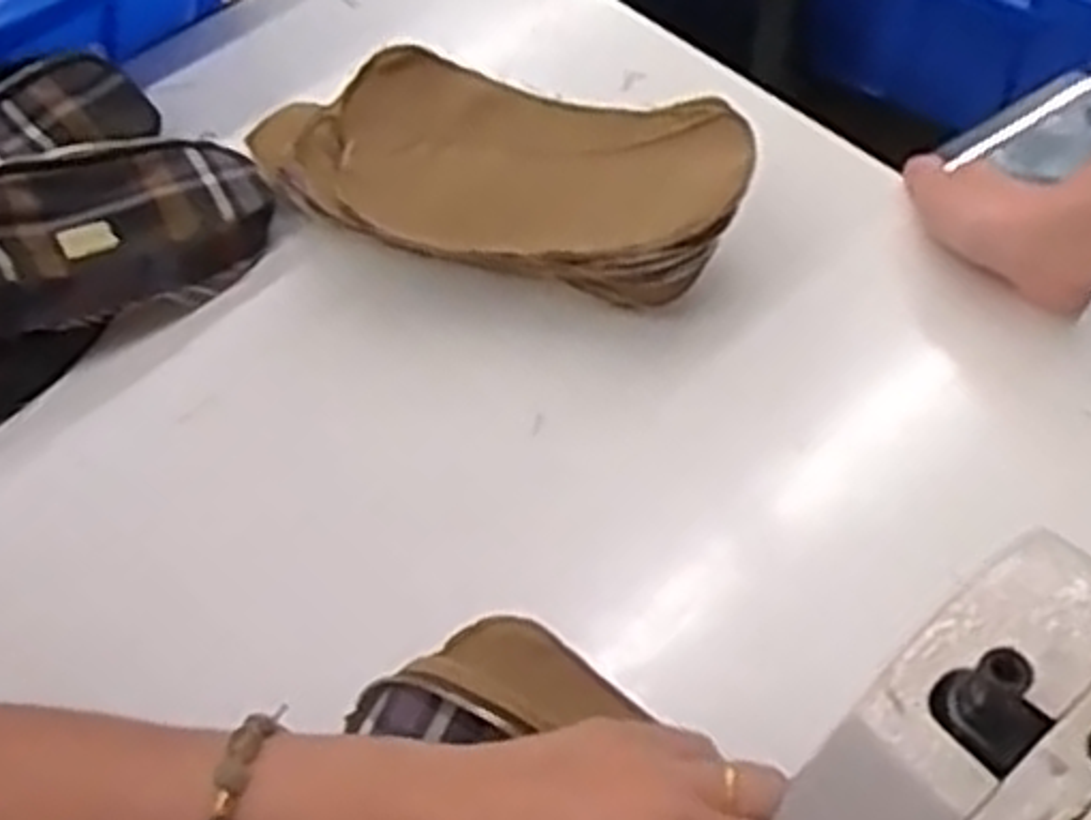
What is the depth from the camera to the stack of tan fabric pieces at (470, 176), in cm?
61.6
